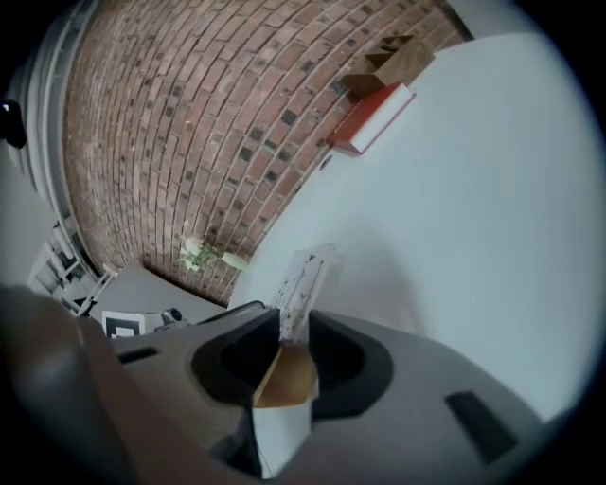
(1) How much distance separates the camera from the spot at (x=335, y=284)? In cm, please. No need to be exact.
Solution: ~15 cm.
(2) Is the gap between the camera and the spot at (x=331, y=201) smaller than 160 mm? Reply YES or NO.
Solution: NO.
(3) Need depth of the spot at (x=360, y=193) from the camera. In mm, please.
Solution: ~189 mm.
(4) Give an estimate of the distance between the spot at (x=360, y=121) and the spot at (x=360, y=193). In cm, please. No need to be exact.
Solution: ~16 cm.
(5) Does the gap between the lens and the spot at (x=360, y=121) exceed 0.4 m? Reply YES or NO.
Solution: NO.
